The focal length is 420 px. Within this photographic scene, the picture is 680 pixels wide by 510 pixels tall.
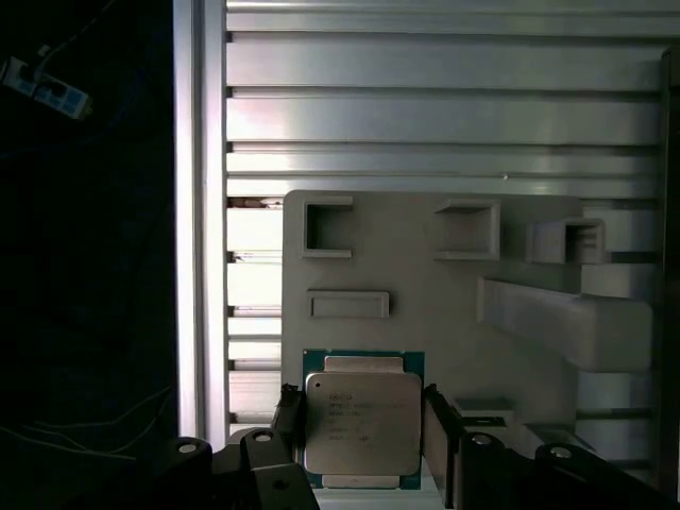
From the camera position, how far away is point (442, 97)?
0.999ft

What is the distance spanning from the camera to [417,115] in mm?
304

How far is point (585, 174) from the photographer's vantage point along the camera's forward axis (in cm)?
30.8

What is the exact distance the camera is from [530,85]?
0.304 m

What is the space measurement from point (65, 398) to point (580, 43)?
1.360m

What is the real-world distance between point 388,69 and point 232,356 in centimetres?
23.8

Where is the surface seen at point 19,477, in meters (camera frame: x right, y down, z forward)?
(-0.884, 0.596, 1.158)

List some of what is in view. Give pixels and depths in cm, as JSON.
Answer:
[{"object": "grey fixture plate", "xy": [425, 288], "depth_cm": 30.1}, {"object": "ribbed aluminium bench", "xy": [425, 106], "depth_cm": 30.4}]

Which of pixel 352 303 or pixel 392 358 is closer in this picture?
pixel 392 358

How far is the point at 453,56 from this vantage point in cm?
30.3

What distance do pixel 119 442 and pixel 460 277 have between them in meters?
1.200

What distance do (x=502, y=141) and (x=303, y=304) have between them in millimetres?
187

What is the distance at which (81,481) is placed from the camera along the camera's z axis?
3.806 feet

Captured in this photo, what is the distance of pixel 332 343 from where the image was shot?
0.989ft

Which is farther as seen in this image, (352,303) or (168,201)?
(168,201)

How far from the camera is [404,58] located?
0.303 m

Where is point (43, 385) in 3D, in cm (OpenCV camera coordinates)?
(-80.8, 33.5, 114.1)
